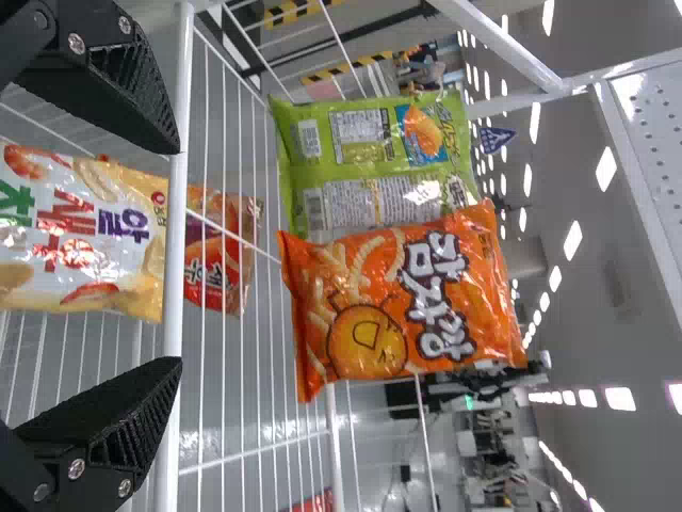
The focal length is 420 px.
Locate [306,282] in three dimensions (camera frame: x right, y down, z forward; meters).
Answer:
(-0.037, 0.027, 0.400)

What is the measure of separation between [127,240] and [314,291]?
0.711 feet

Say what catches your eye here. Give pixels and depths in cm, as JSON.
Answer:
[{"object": "orange Jagalchi bag", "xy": [400, 304], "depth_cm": 40.0}]

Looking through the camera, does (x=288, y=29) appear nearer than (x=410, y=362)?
No

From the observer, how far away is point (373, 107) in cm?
45.6

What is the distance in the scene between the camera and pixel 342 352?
39.5cm

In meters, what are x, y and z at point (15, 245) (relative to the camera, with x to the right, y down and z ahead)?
(-0.299, -0.007, 0.377)

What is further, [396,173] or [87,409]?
[396,173]

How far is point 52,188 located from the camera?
41.3cm

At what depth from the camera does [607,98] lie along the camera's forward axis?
0.452m

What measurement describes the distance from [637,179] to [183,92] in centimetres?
43.2

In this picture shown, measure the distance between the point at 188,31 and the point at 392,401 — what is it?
13.413 ft

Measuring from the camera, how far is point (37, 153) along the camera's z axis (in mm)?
414

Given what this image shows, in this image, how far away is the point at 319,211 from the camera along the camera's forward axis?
44.8 centimetres

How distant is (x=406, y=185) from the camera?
1.503 ft

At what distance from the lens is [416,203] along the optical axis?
460 millimetres

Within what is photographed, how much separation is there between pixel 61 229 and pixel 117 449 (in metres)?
0.378

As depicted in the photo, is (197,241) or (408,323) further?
(197,241)
